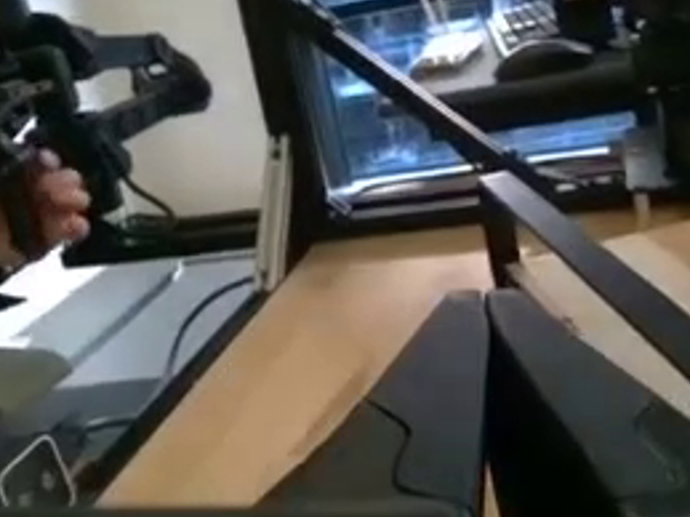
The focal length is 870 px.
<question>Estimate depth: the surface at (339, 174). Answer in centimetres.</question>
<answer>around 89.8 cm</answer>
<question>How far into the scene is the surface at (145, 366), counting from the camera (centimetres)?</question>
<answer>around 68.0 cm</answer>
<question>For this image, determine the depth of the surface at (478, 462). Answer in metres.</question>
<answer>around 0.067 m</answer>
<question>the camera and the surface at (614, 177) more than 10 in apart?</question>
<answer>yes</answer>
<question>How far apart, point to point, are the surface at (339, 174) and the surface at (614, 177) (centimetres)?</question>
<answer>around 27.8 cm</answer>
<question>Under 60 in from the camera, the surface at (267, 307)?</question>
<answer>yes</answer>
